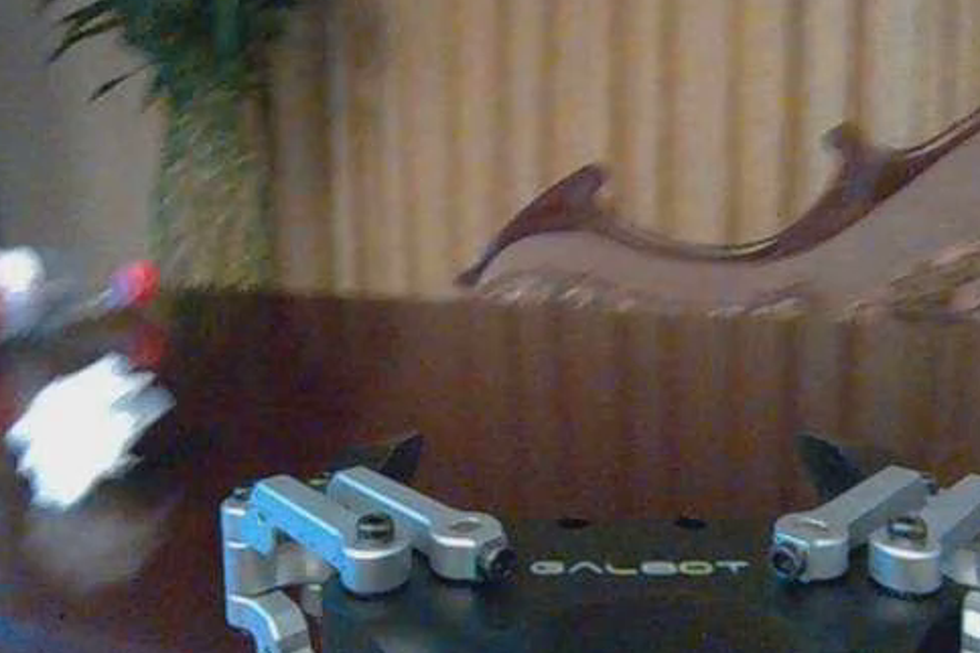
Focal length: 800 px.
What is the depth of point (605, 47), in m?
2.311
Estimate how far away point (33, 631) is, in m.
0.218
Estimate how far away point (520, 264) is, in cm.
184.8
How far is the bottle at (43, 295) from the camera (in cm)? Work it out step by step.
Real size ≈ 5.4 cm
Opposite edges: (40, 253), (47, 330)
Size in the image = √((47 − 40)² + (330 − 253)²) = 77 px
Depth = focal length × real size / size in the image = 800 × 5.4 / 77 = 56.1 cm
